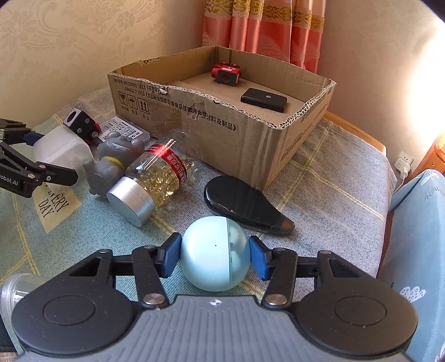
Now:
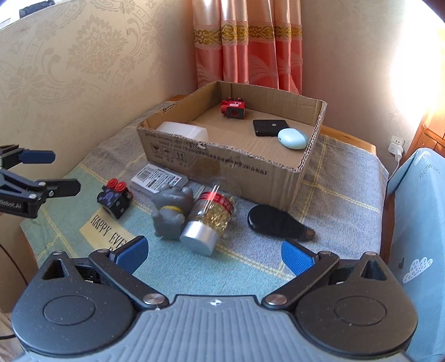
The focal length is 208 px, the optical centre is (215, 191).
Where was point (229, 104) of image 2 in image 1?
[222, 68]
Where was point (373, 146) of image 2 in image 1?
[384, 146]
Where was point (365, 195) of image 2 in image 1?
[368, 195]
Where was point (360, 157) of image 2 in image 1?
[367, 152]
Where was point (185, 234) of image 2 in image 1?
[112, 191]
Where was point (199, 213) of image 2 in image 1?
[137, 168]
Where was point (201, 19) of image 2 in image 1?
out of view
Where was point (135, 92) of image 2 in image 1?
[130, 50]
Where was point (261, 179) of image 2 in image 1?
[228, 138]
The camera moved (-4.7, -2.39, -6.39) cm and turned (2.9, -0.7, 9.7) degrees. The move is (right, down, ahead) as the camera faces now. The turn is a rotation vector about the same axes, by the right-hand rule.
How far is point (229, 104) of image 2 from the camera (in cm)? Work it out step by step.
In image 1: (222, 68)
Lens distortion: too large to triangulate
Depth by eye ≈ 40.0 cm
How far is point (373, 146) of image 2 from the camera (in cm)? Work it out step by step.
In image 1: (384, 146)
Lens distortion: too large to triangulate
Depth by eye ≈ 35.7 cm
